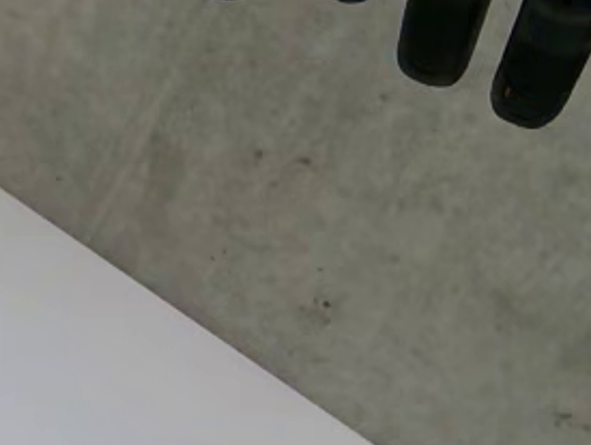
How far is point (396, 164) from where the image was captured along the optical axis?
682mm

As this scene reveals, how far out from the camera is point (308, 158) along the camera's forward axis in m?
0.70

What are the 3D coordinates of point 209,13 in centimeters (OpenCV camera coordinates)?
(-7.1, -16.9, 70.1)

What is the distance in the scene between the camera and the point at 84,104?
73.6 cm

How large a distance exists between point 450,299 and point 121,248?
0.933 feet

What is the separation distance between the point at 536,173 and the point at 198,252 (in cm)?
27.6

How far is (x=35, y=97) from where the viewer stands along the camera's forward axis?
2.445ft

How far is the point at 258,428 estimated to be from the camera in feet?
2.07

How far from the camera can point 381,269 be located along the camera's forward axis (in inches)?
27.38

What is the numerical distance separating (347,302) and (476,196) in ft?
0.43

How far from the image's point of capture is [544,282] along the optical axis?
667 millimetres

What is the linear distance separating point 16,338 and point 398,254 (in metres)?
0.31

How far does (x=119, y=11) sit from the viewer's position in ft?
2.36

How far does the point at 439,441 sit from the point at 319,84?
11.99 inches

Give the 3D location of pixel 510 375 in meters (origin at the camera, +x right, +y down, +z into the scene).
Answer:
(0.167, 0.121, 0.681)

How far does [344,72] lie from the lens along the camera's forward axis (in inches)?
26.87

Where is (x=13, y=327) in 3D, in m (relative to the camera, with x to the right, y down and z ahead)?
(-0.194, 0.072, 0.563)

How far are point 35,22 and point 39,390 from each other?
365 mm
